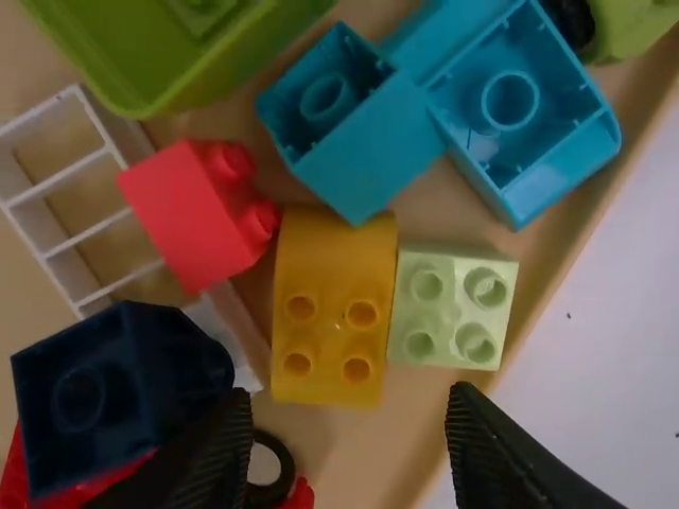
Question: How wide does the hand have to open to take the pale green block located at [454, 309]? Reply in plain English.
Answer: It's about 3.1 centimetres across.

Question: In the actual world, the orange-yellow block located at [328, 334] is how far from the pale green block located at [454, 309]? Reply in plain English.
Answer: It comes to 3.5 centimetres.

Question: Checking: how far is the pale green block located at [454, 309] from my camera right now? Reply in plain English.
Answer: Close to 11.2 centimetres.

